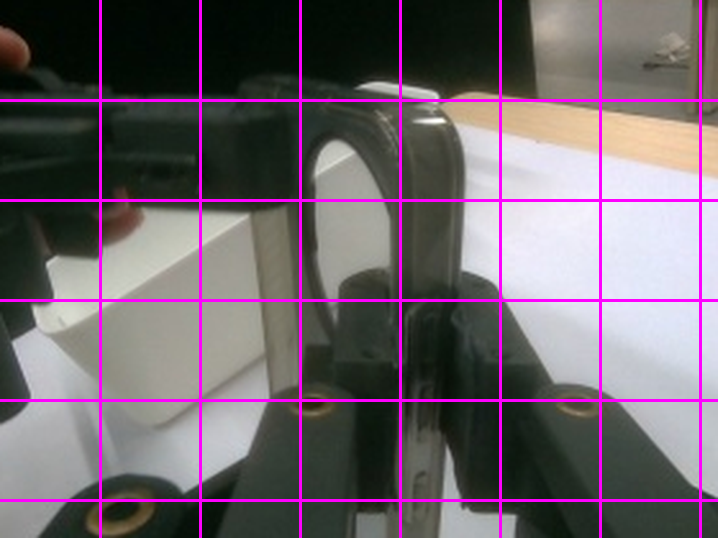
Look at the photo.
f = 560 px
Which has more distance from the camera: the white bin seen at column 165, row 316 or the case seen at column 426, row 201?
white bin
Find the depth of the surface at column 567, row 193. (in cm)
39.9
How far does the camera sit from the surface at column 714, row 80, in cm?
160.5
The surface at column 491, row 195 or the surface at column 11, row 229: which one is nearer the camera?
surface at column 11, row 229
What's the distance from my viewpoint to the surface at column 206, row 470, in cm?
30.2
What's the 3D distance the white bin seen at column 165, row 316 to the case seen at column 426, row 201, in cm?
25.4
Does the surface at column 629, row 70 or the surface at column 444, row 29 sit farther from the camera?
surface at column 629, row 70
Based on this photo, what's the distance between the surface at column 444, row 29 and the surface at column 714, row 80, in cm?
91.0
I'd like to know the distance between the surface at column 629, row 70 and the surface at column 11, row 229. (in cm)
227.6
